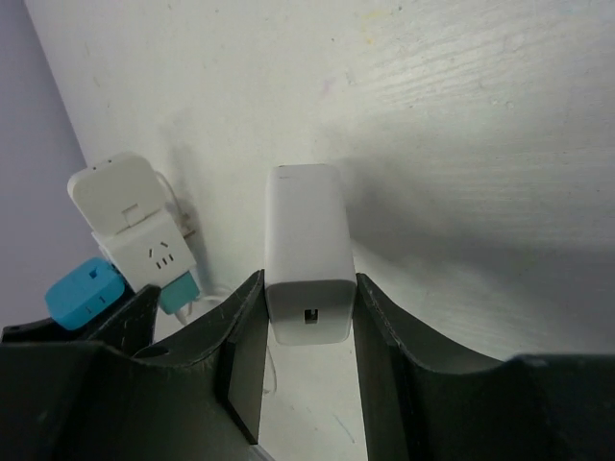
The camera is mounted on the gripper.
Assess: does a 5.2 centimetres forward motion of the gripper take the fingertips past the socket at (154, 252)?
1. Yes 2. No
2.
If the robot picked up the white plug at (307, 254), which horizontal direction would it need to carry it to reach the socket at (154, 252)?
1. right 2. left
2.
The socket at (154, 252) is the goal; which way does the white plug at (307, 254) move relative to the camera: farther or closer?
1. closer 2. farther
2.
